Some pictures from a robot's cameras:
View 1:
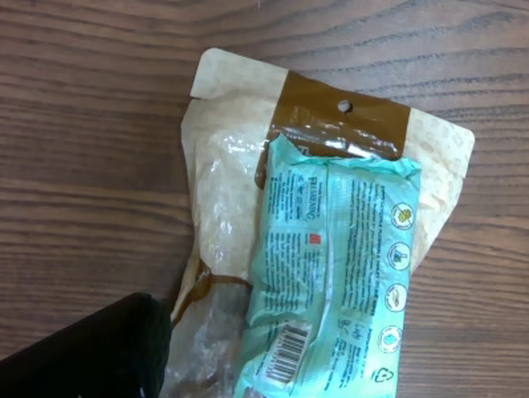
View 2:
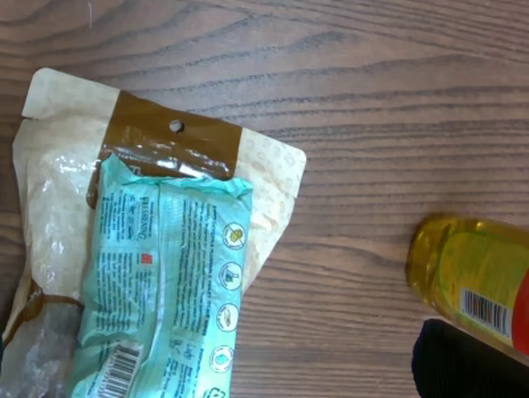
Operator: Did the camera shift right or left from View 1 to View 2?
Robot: right
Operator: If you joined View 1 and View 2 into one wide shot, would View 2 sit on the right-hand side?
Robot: yes
